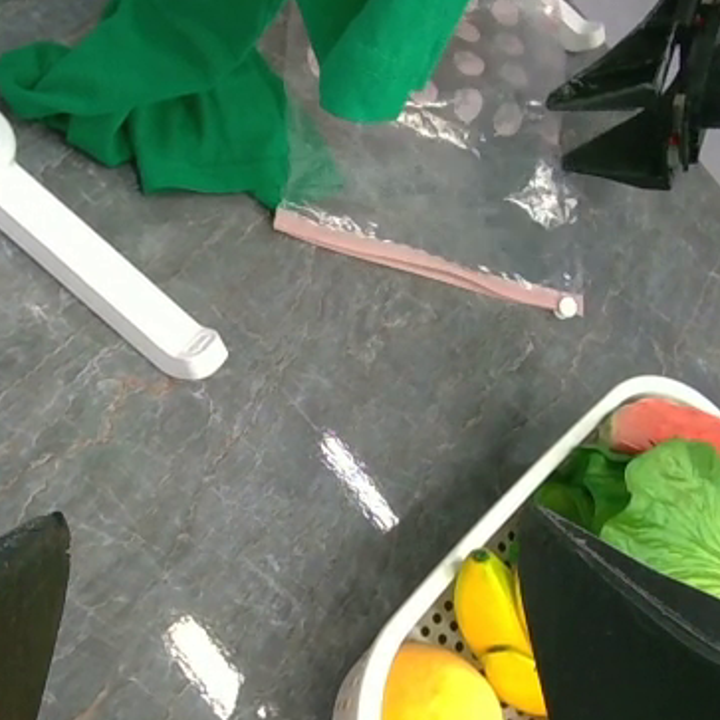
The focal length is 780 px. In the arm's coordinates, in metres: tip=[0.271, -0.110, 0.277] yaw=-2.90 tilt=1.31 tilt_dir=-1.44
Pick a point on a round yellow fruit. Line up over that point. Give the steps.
Round yellow fruit: pixel (439, 713)
Where the gripper would land: (96, 676)
Error right in the image: about 0.152 m
Error up in the image: about -0.018 m
Image right, in the arm's axes = (cos(yaw), sin(yaw)) = (cos(-2.90), sin(-2.90)) = (-0.971, -0.239)
Image up, in the arm's axes = (-sin(yaw), cos(yaw)) = (0.239, -0.971)
Move = error right * image right + error up * image up = 0.152 * (-0.971, -0.239) + (-0.018) * (0.239, -0.971) = (-0.152, -0.019) m
Goal = tip + move = (0.271, -0.110) + (-0.152, -0.019) = (0.119, -0.129) m
Length of the move = sqrt((-0.152)^2 + (-0.019)^2) = 0.153 m
Already lined up (within 0.02 m)? 0.153 >= 0.02, so no
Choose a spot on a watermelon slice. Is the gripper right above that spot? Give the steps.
Watermelon slice: pixel (647, 421)
Where the gripper would land: (96, 676)
Error right in the image: about 0.293 m
Error up in the image: about 0.145 m
Image right, in the arm's axes = (cos(yaw), sin(yaw)) = (cos(-2.90), sin(-2.90)) = (-0.971, -0.239)
Image up, in the arm's axes = (-sin(yaw), cos(yaw)) = (0.239, -0.971)
Move = error right * image right + error up * image up = 0.293 * (-0.971, -0.239) + 0.145 * (0.239, -0.971) = (-0.250, -0.211) m
Goal = tip + move = (0.271, -0.110) + (-0.250, -0.211) = (0.021, -0.321) m
Length of the move = sqrt((-0.250)^2 + (-0.211)^2) = 0.327 m
Lined up (within 0.02 m)? 0.327 >= 0.02, so no
